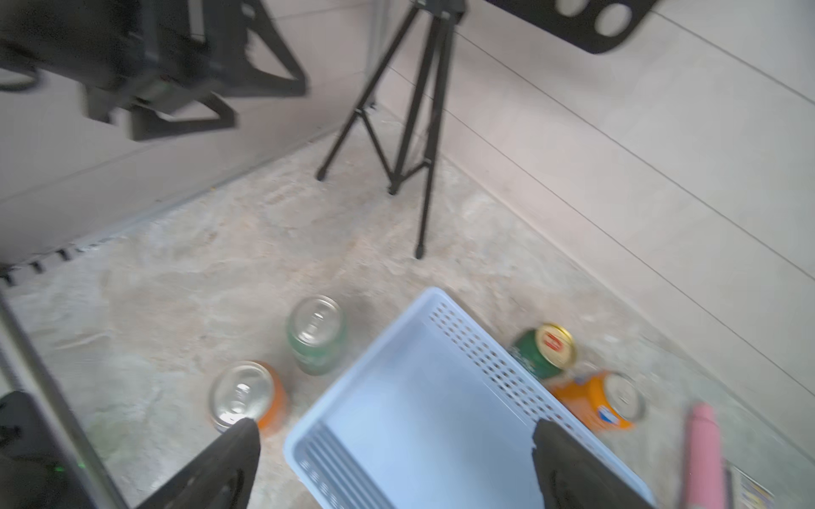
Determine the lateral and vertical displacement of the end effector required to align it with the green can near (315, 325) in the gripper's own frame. 3.4in to the left, then 3.9in down
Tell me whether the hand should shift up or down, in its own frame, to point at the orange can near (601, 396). Down
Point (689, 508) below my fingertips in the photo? Yes
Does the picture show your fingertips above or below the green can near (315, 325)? Below
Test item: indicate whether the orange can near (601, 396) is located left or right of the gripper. Right
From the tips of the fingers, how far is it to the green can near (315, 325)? 8.9in
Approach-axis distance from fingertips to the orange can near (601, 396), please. 7.0in
